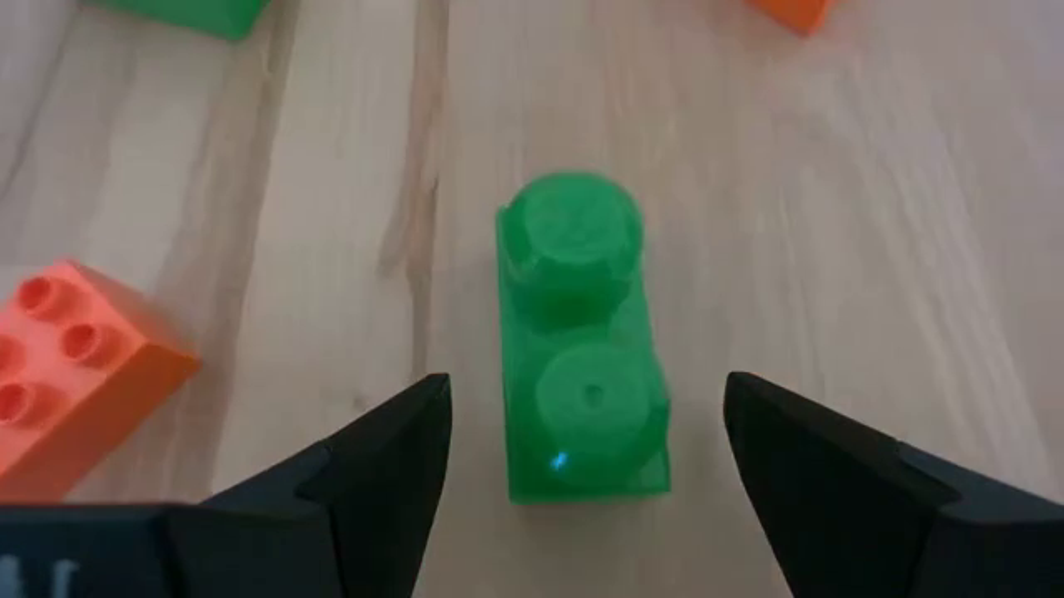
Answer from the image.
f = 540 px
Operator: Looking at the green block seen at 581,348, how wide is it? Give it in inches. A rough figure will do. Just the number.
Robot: 1
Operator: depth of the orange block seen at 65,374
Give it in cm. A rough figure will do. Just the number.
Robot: 11
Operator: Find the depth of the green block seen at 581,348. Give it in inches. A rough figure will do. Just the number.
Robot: 4
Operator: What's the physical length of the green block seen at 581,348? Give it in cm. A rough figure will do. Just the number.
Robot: 6
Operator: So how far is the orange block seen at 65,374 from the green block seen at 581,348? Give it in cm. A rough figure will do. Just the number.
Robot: 11
